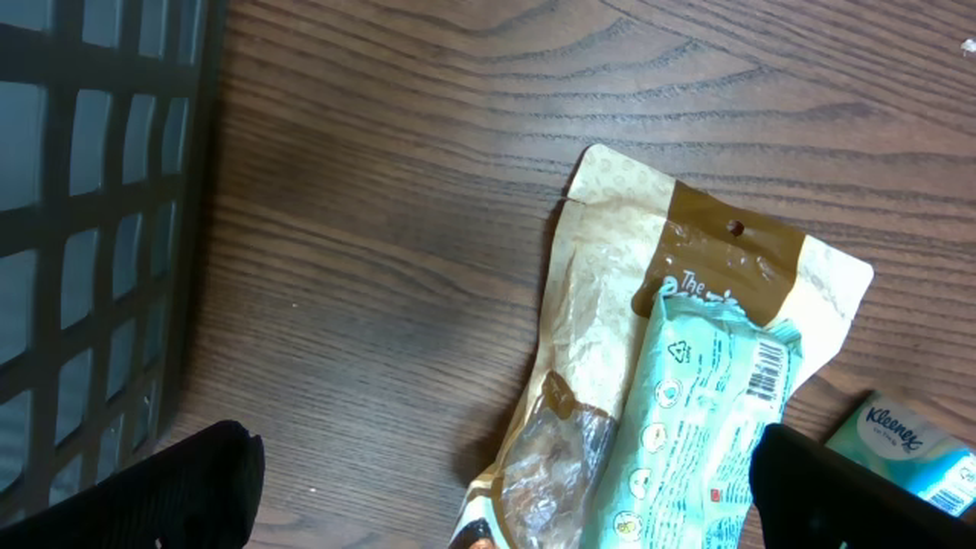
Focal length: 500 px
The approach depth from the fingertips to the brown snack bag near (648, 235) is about 5.1 in.
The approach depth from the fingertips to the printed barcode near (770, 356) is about 4.2 in.
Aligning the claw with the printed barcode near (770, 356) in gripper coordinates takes 4.8 in to the right and 2.1 in down.
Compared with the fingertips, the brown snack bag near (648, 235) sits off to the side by 2.7 in to the right.
